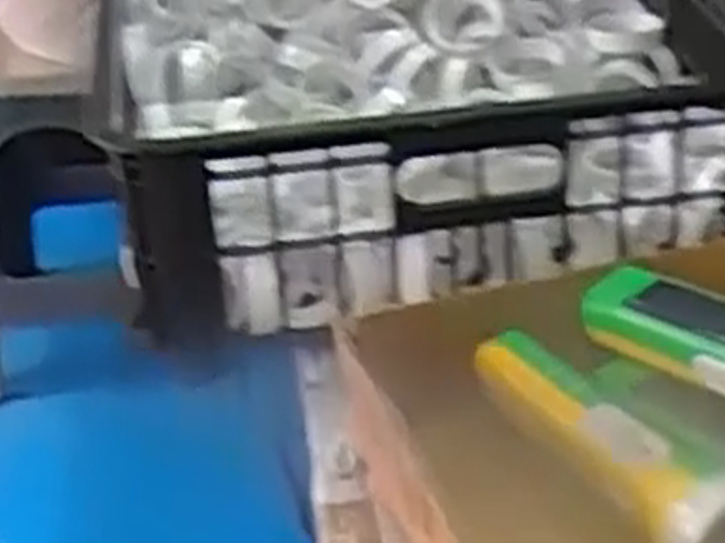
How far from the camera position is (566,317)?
692 millimetres

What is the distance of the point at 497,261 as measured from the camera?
83.6 cm

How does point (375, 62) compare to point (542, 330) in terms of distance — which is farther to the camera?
point (375, 62)

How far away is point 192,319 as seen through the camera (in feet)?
2.570

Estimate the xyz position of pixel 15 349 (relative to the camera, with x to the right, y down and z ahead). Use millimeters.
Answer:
(-506, 114, 2104)

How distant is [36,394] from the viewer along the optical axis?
210.1 centimetres

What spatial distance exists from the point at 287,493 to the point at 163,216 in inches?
46.12

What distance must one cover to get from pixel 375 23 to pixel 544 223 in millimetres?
273

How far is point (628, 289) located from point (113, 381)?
4.708 ft

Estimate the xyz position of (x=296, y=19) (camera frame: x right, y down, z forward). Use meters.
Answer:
(-0.046, -0.179, 1.011)

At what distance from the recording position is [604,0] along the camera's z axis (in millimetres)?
1024

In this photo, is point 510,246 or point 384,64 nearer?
point 510,246

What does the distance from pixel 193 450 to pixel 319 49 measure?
3.465 ft

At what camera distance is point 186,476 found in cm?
198.0

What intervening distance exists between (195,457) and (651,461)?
141.3 centimetres

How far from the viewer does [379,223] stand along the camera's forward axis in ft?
2.546

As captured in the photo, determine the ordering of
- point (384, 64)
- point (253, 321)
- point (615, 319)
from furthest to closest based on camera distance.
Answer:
point (384, 64) > point (253, 321) > point (615, 319)

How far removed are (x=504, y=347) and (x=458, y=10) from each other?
39.5cm

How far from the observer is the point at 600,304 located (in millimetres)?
689

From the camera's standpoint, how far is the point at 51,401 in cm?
210.1

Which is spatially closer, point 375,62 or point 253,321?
point 253,321

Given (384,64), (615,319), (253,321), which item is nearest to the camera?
(615,319)

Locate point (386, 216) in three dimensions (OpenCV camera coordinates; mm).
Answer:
(13, -30, 771)
